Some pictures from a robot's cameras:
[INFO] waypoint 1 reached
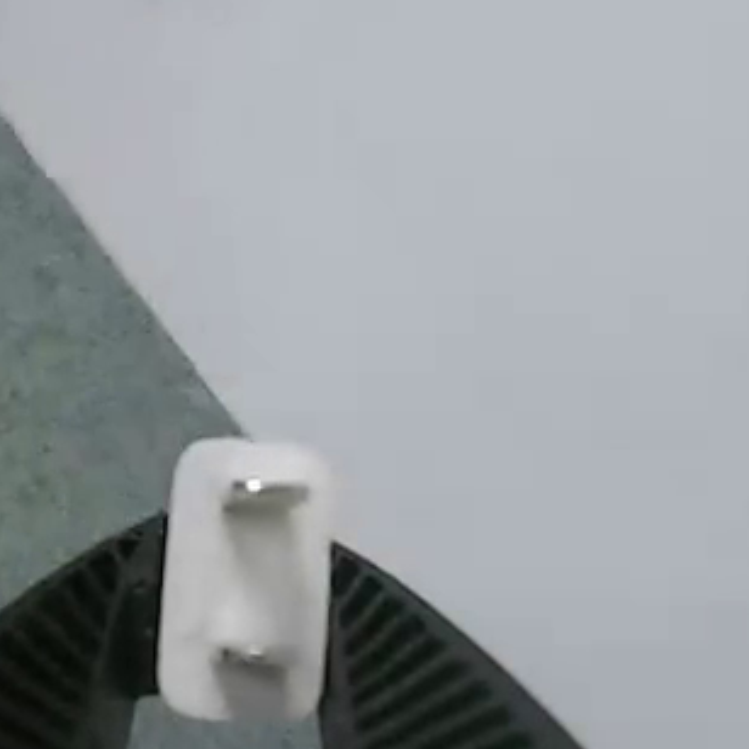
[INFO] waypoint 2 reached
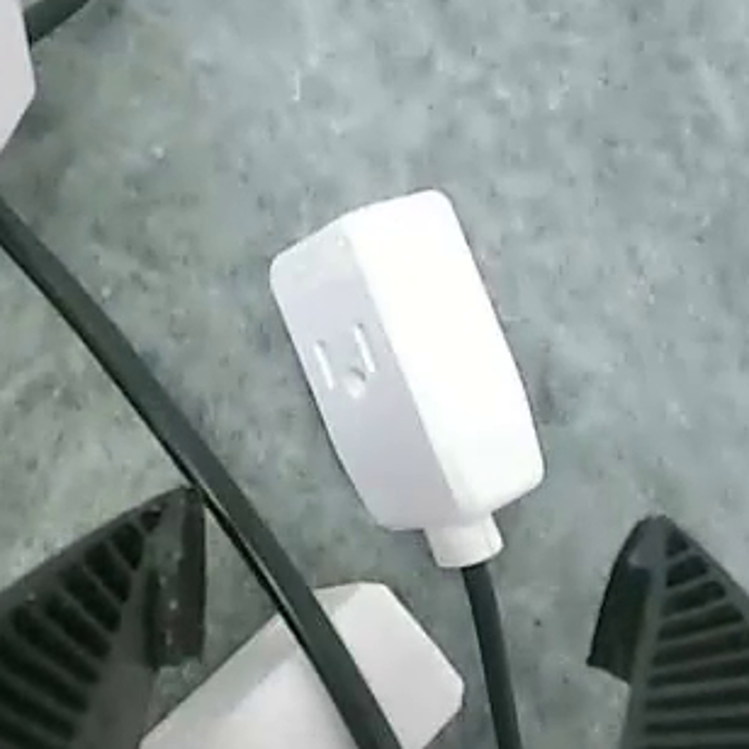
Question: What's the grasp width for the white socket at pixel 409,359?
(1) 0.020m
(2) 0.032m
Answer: 2

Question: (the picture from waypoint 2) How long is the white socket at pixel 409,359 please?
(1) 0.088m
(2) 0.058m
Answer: 2

